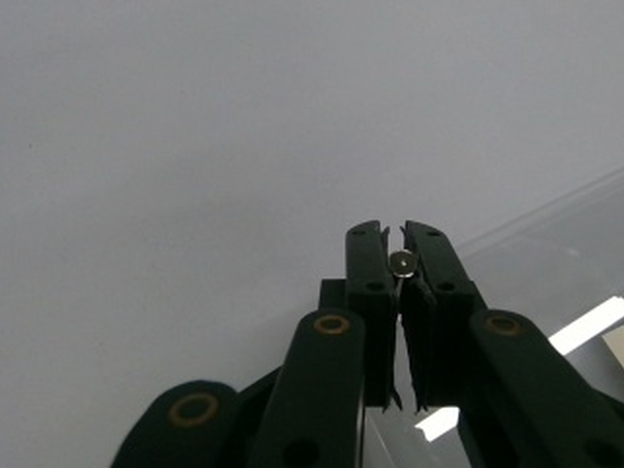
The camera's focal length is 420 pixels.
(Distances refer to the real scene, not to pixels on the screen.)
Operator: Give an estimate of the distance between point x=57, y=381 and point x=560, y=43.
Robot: roughly 232 mm
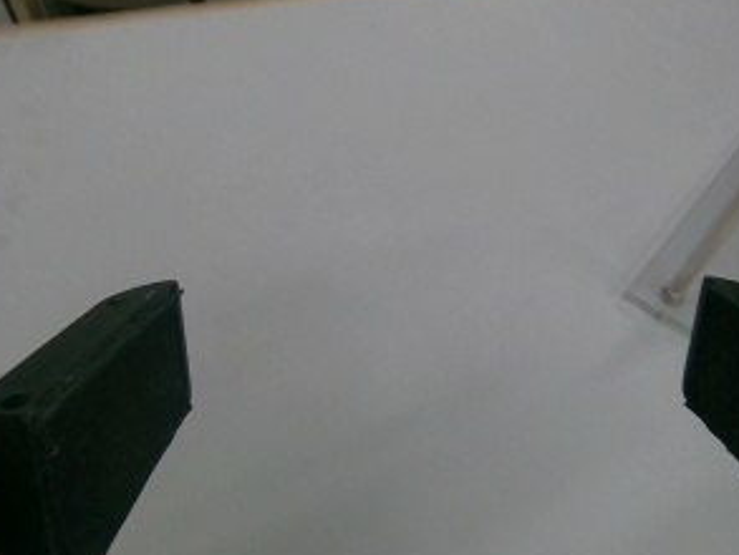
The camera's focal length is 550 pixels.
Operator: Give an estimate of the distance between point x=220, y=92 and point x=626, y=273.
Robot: roughly 207 mm
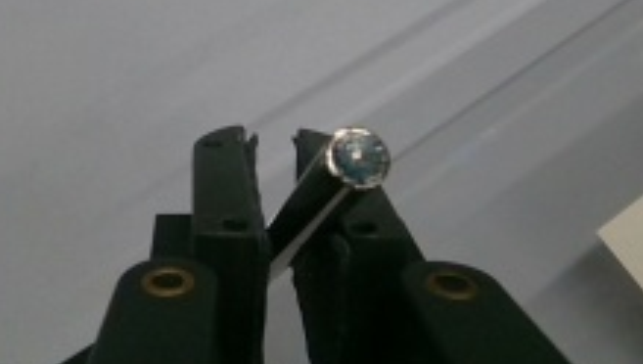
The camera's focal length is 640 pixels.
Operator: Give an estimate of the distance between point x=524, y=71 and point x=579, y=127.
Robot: roughly 21 mm
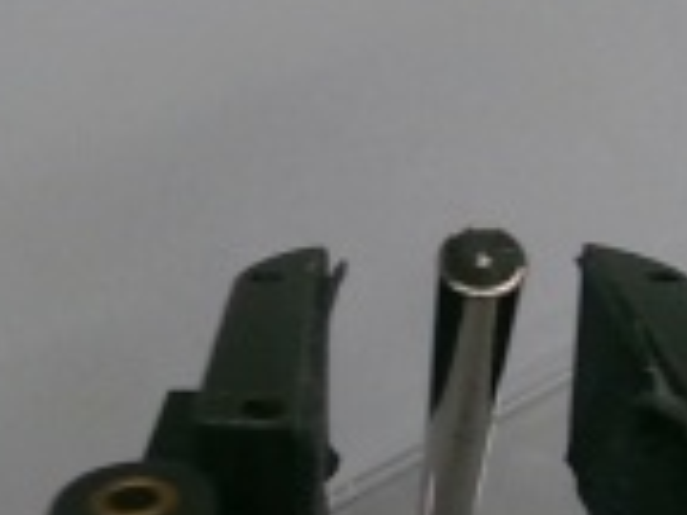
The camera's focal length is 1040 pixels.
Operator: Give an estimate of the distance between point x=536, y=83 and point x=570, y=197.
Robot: roughly 25 mm
